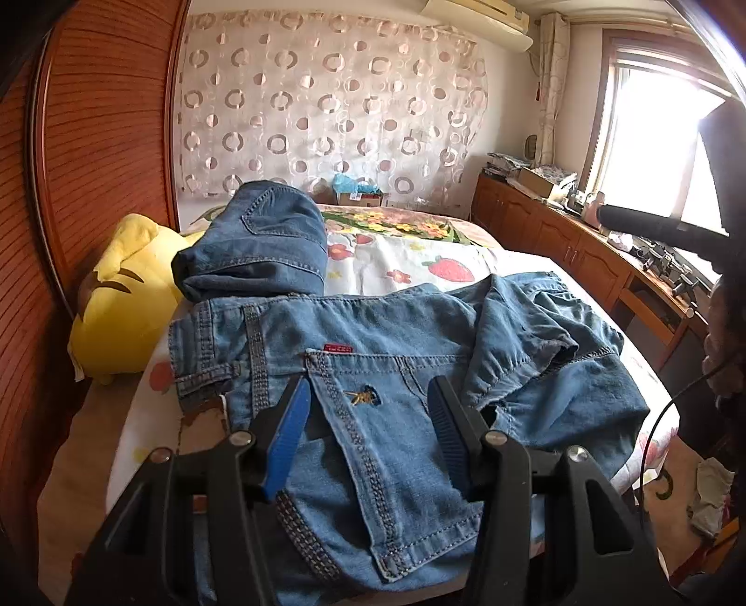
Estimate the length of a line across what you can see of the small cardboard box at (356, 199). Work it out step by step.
Physical span ≈ 30.4 cm
Edge pixels: (338, 198), (382, 201)
Span in the image = √((382 - 338)² + (201 - 198)²) = 44 px
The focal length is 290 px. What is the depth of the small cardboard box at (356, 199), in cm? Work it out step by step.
Distance = focal length × physical span / span in the image = 290 × 30.4 / 44 = 200.4 cm
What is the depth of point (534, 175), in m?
1.607
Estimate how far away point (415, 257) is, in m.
0.454
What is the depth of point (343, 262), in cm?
40.1
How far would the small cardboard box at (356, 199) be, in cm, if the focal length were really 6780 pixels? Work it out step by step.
Distance = focal length × physical span / span in the image = 6780 × 30.4 / 44 = 4684.4 cm
